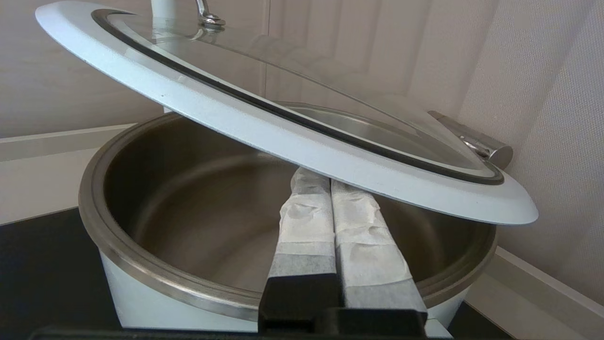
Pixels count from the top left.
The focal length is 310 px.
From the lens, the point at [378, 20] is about 17.2 inches away.
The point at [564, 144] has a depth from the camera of 11.5 inches.
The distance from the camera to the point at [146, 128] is 11.8 inches.
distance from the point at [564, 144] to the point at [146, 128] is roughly 16.2 inches
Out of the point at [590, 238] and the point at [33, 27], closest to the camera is the point at [590, 238].
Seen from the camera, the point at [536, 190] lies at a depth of 12.4 inches.
